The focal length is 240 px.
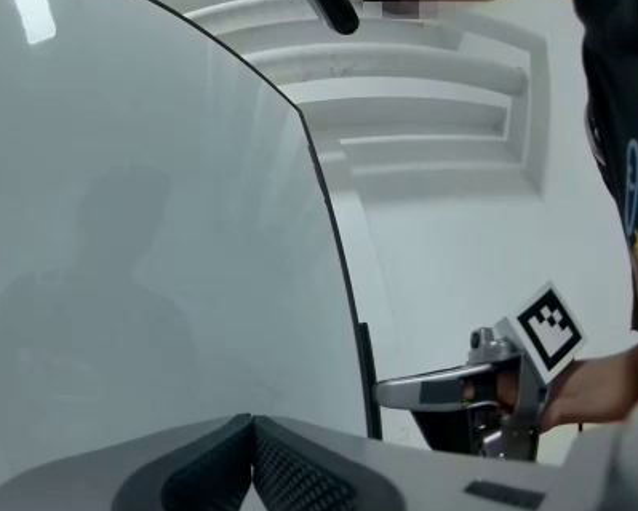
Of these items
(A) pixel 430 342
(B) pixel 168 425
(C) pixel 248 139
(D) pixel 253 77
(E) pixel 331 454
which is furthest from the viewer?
(A) pixel 430 342

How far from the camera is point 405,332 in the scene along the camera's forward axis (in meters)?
0.728

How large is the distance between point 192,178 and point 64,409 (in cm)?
21.4

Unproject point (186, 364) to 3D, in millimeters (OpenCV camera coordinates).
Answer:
(-88, 75, 136)

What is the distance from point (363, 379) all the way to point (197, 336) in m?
0.308

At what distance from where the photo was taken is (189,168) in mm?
210

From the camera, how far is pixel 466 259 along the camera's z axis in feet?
2.791

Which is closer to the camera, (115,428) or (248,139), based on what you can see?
(115,428)

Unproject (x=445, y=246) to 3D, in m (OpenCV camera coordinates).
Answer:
(0.447, -0.039, 0.863)

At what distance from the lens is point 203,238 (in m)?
0.194

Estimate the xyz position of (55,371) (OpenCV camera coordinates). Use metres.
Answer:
(-0.130, 0.055, 0.066)

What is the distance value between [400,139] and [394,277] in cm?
64.9

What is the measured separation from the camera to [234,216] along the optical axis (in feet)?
0.790

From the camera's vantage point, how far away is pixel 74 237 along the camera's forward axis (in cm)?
10.0

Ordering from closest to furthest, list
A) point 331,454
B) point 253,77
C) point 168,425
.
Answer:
point 331,454
point 168,425
point 253,77

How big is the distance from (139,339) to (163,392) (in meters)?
0.038

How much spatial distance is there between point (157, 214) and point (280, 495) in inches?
7.73

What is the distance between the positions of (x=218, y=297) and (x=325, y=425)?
0.663 feet

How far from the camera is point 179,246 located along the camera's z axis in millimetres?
169

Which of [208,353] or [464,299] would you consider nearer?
[208,353]

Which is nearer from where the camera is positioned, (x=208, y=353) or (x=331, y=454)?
(x=331, y=454)

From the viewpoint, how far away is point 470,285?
32.03 inches

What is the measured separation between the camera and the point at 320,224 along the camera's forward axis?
0.435 metres
